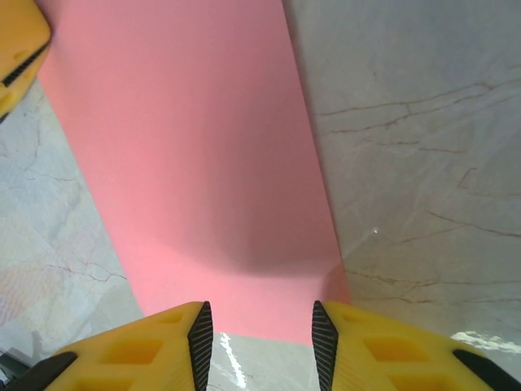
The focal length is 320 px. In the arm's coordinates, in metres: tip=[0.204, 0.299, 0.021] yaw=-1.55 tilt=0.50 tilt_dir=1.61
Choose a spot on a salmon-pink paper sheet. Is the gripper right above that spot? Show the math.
Salmon-pink paper sheet: at (176, 97)
Where the gripper would land: (280, 289)
Gap right in the image ≈ -0.032 m
Gap up in the image ≈ 0.059 m
Image right, in the arm's axes = (cos(yaw), sin(yaw)) = (cos(-1.55), sin(-1.55)) = (0.021, -1.000)
Image up, in the arm's axes = (-sin(yaw), cos(yaw)) = (1.000, 0.021)
Move = gap right * image right + gap up * image up = -0.032 * (0.021, -1.000) + 0.059 * (1.000, 0.021) = (0.058, 0.033) m
Target = tip + move = (0.204, 0.299) + (0.058, 0.033) = (0.262, 0.332) m
Length of the move = sqrt(0.058^2 + 0.033^2) = 0.067 m
Lined up (within 0.02 m)? 0.067 >= 0.02, so no
